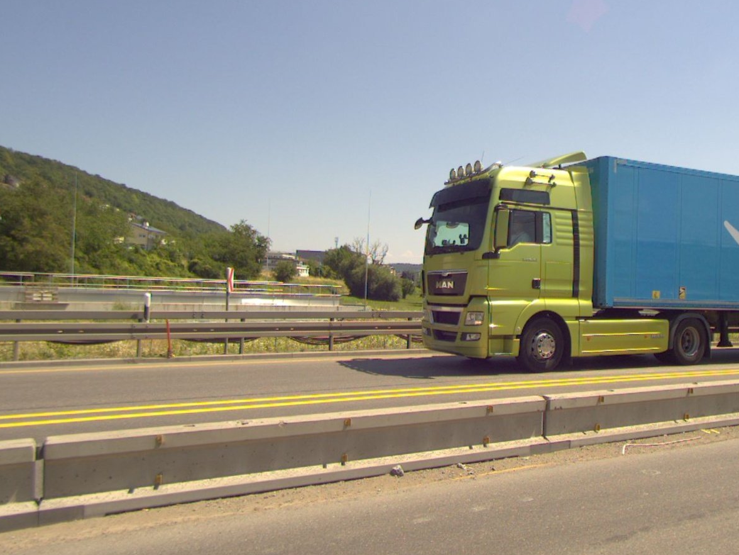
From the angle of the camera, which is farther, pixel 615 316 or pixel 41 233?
pixel 41 233

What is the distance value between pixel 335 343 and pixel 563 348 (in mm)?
6166

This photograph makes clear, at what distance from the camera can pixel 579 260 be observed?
37.9 feet

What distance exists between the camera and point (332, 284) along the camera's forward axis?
119ft

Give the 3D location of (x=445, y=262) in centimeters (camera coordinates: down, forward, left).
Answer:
(-29, 1252, -158)

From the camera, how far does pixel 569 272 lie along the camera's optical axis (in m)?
11.5

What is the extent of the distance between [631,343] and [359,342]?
6.82m

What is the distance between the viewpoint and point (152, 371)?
10093 millimetres

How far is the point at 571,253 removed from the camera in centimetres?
1146

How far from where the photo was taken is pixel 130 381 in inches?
361

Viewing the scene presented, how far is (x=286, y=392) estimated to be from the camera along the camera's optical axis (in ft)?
27.3

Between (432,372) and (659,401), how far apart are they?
4.41 metres

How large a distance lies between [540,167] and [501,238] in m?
1.60

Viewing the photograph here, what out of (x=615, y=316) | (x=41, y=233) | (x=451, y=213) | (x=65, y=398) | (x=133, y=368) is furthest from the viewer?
(x=41, y=233)

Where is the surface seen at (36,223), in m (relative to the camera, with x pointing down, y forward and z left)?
(-6.63, 83.93, 42.54)

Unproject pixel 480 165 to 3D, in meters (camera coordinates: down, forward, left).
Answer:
(-2.09, 11.96, -2.18)

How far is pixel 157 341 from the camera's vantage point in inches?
584

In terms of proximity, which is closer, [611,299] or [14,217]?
[611,299]

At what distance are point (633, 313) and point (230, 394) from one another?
870 centimetres

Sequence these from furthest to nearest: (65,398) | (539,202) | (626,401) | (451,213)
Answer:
(451,213) → (539,202) → (65,398) → (626,401)

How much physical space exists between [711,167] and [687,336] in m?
3.56

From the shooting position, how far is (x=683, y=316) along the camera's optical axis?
1267 centimetres
